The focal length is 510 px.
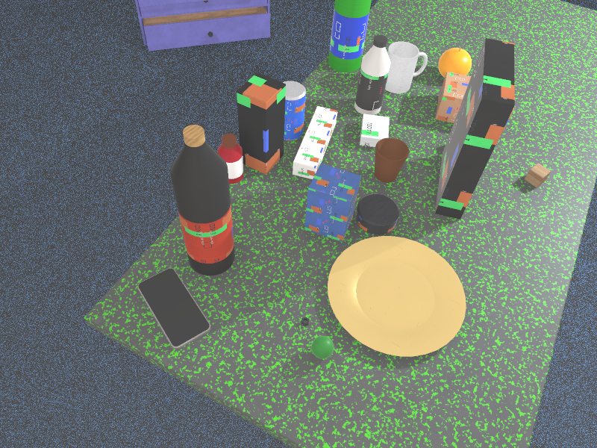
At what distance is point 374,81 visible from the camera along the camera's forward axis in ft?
3.85

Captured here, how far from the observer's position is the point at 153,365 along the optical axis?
5.510 ft

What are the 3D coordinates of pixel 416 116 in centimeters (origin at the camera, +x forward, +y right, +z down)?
(125.6, 29.2, -26.4)

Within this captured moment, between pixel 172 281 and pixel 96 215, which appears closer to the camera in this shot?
pixel 172 281

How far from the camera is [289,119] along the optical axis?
112.8 cm

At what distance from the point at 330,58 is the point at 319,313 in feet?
2.45

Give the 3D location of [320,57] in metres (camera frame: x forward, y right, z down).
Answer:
(2.812, 0.122, -0.917)

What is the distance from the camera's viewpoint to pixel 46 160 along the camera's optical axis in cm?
222.7

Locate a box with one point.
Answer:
(315, 142)

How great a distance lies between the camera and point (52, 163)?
2218 mm

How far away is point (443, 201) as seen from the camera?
40.58 inches

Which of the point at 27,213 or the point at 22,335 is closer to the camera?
the point at 22,335

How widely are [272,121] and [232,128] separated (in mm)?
1450

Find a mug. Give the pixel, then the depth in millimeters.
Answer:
(403, 66), 1246 millimeters

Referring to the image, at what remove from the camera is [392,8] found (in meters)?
1.57

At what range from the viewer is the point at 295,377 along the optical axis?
0.83 meters

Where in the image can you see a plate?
(396, 296)

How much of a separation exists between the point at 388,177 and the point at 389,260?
0.681 ft

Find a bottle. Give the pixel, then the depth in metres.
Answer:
(232, 157), 1.030 metres

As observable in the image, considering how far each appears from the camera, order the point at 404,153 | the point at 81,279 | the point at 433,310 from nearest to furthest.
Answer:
1. the point at 433,310
2. the point at 404,153
3. the point at 81,279

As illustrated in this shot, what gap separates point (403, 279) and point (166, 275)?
43.9 centimetres
